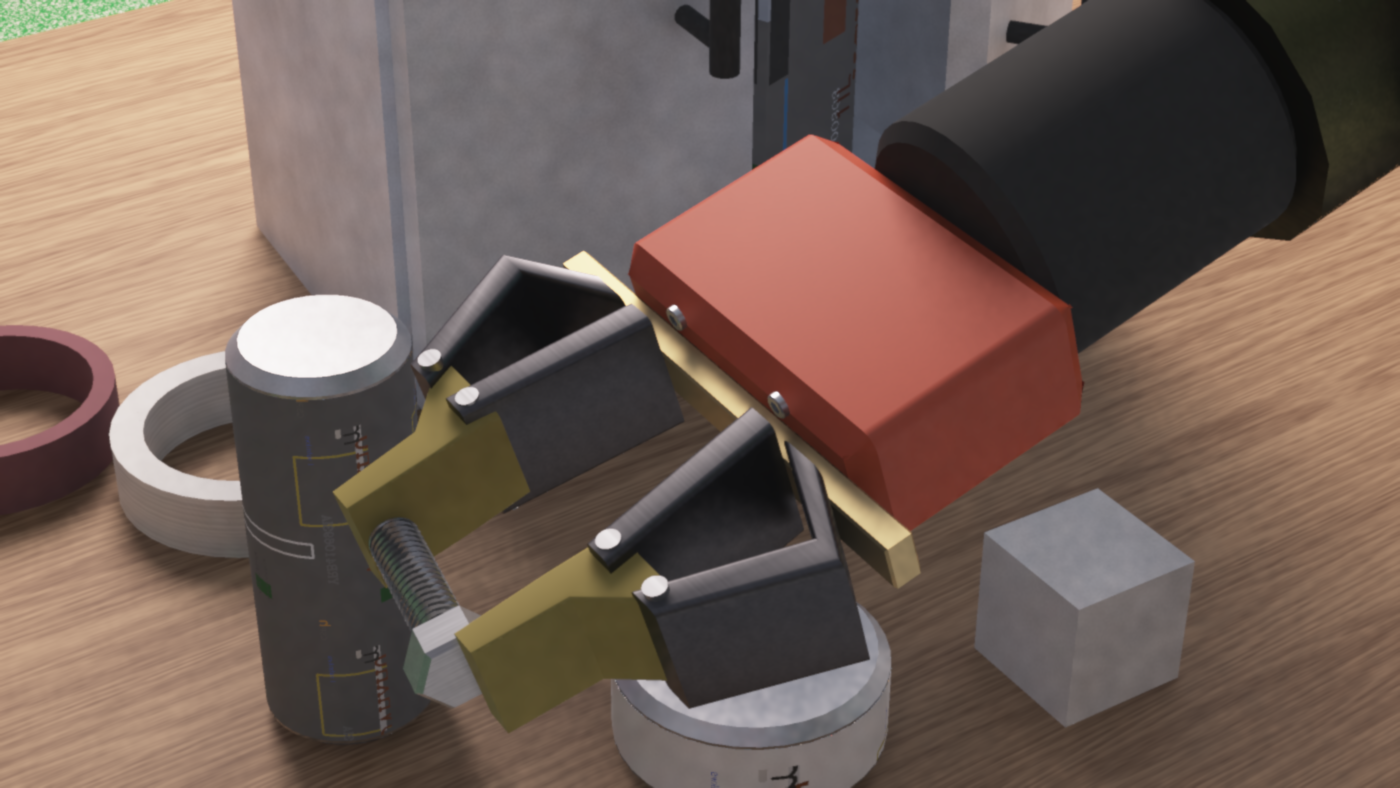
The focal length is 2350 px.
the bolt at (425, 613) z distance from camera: 41.6 centimetres
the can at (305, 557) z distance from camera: 68.1 centimetres
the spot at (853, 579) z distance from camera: 79.6 centimetres
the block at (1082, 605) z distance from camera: 70.9 centimetres
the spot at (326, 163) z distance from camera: 88.9 centimetres
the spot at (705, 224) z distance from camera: 45.9 centimetres
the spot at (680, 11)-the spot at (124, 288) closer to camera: the spot at (680, 11)
